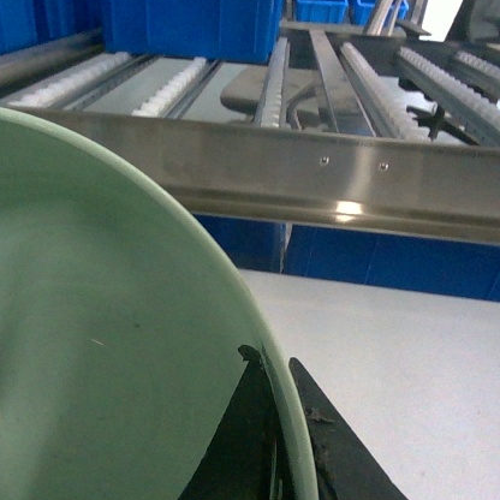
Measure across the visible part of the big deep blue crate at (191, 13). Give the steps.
Physical span: about 32.8 cm
Opposite edges: (103, 13), (280, 13)
Apparent span = 280 - 103 = 177 px
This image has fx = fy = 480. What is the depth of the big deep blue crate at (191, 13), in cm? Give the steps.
Distance from the camera = focal length * physical span / apparent span = 480 * 32.8 / 177 = 88.9 cm
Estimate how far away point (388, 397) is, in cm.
45.7
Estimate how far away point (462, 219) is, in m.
0.502
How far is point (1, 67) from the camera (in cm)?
68.3
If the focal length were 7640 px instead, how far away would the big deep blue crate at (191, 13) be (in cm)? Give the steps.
Distance from the camera = focal length * physical span / apparent span = 7640 * 32.8 / 177 = 1415.8 cm
